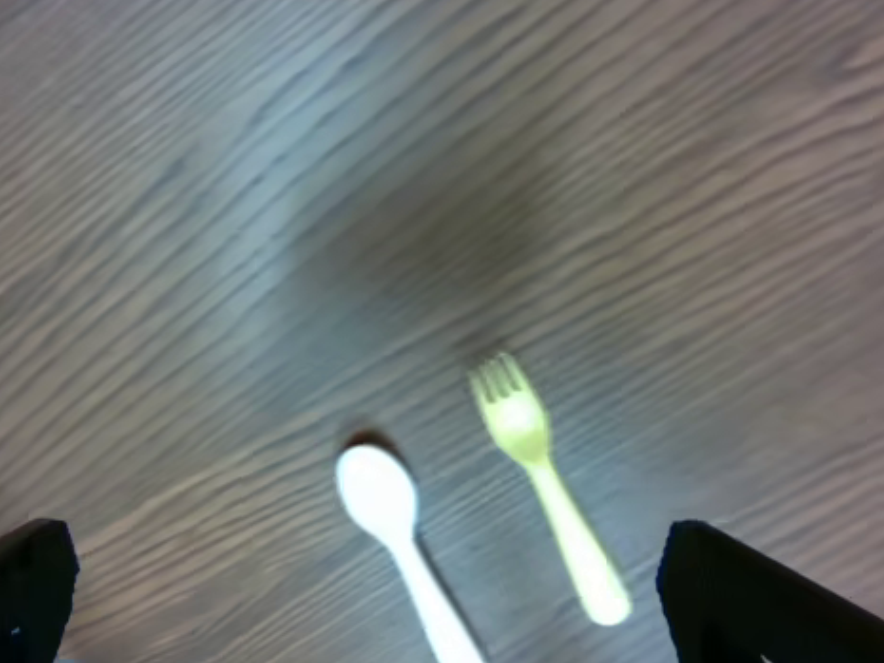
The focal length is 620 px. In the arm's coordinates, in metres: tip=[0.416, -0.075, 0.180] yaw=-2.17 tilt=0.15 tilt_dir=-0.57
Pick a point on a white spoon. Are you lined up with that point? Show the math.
White spoon: at (377, 492)
Going straight down, the gripper lands at: (362, 294)
Error right in the picture ≈ 0.009 m
Error up in the picture ≈ -0.094 m
Picture right, in the arm's axes = (cos(yaw), sin(yaw)) = (cos(-2.17), sin(-2.17)) = (-0.564, -0.826)
Picture up, in the arm's axes = (-sin(yaw), cos(yaw)) = (0.826, -0.564)
Move = error right × picture right + error up × picture up = 0.009 × (-0.564, -0.826) + (-0.094) × (0.826, -0.564) = (-0.083, 0.046) m
Target = tip + move = (0.416, -0.075) + (-0.083, 0.046) = (0.333, -0.029) m
Length of the move = √((-0.083)² + 0.046²) = 0.095 m
Lined up (within 0.02 m)? 0.095 ≥ 0.02, so no
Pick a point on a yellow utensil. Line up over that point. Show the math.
Yellow utensil: at (508, 401)
Going straight down, the gripper lands at: (362, 294)
Error right in the picture ≈ 0.067 m
Error up in the picture ≈ -0.047 m
Picture right, in the arm's axes = (cos(yaw), sin(yaw)) = (cos(-2.17), sin(-2.17)) = (-0.564, -0.826)
Picture up, in the arm's axes = (-sin(yaw), cos(yaw)) = (0.826, -0.564)
Move = error right × picture right + error up × picture up = 0.067 × (-0.564, -0.826) + (-0.047) × (0.826, -0.564) = (-0.077, -0.029) m
Target = tip + move = (0.416, -0.075) + (-0.077, -0.029) = (0.339, -0.104) m
Length of the move = √((-0.077)² + (-0.029)²) = 0.082 m
Lined up to begin with (within 0.02 m)? 0.082 ≥ 0.02, so no
